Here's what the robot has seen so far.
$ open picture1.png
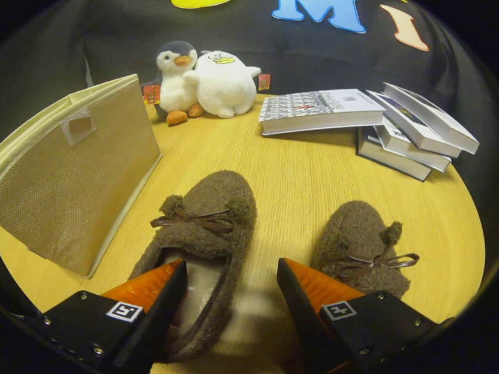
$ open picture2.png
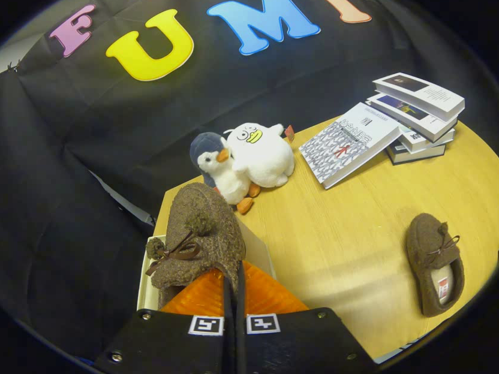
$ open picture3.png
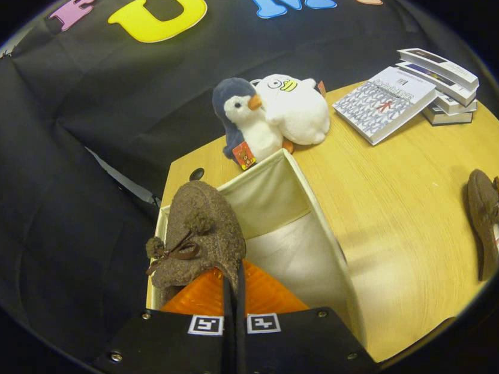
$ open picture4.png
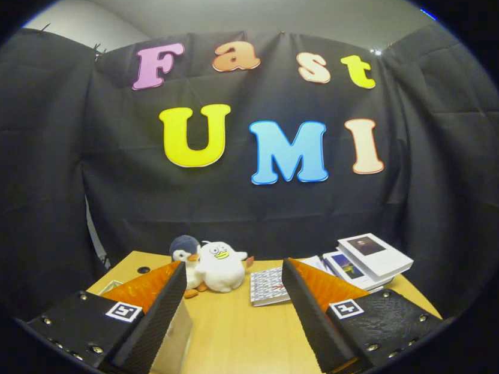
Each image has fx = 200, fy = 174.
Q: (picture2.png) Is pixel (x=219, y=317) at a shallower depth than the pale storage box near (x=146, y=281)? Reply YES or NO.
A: YES
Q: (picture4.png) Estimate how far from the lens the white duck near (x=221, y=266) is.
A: Somewhere near 54.3 centimetres.
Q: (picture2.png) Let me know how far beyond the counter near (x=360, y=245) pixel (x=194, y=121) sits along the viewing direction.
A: 37.2 centimetres farther.
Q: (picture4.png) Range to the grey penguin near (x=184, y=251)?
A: Approximately 51.3 centimetres.
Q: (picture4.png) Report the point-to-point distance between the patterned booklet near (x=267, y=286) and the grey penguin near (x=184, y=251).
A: roughly 27.5 centimetres
